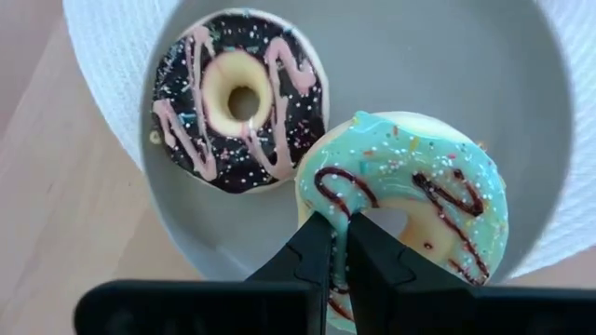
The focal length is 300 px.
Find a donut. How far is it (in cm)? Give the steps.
Position in the image: (240, 49)
Endpoints: (188, 171), (292, 26)
Span in pixels = √((292 − 188)² + (171 − 26)²) = 178 px
Real span ≈ 7.6 cm
Depth = focal length × real span / span in pixels = 300 × 7.6 / 178 = 12.8 cm
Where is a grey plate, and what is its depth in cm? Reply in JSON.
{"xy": [453, 60], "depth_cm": 14.9}
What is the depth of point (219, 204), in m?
0.14
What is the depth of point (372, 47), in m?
0.15
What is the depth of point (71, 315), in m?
0.17
